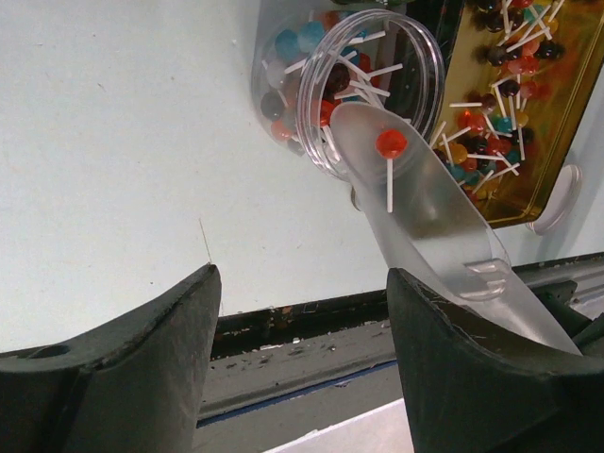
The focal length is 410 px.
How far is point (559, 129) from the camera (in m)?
0.327
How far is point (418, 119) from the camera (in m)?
0.227
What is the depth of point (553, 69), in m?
0.328
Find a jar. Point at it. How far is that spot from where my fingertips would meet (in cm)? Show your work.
Where the fingertips would meet: pixel (301, 275), depth ≈ 14.9 cm
Jar: pixel (300, 57), depth ≈ 19.4 cm
Ahead = object depth − fingertip depth = 19.4 − 14.9 = 4.5 cm
Right of the fingertips ≈ -0.1 cm
Down from the fingertips ≈ -10.0 cm
Straight-line distance = √(ahead² + right² + down²) = √(4.5² + (-0.1)² + (-10.0)²) = 11.0 cm
